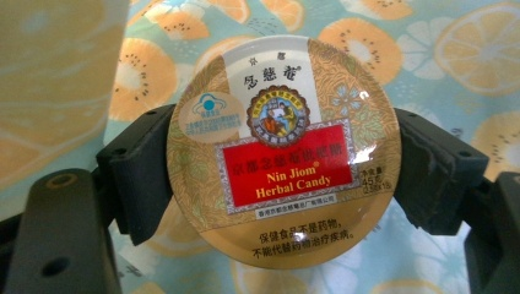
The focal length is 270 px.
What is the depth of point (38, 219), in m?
0.051
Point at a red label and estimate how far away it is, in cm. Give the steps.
Pixel: (274, 174)
Opposite edges: (228, 179), (347, 155)
Span in the image = sqrt((347 - 228)^2 + (179 - 155)^2) = 121 px
Actual span: about 3.2 cm
Depth = focal length * actual span / span in the image = 270 * 3.2 / 121 = 7.1 cm
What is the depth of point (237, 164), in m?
0.069
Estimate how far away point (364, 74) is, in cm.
6.9
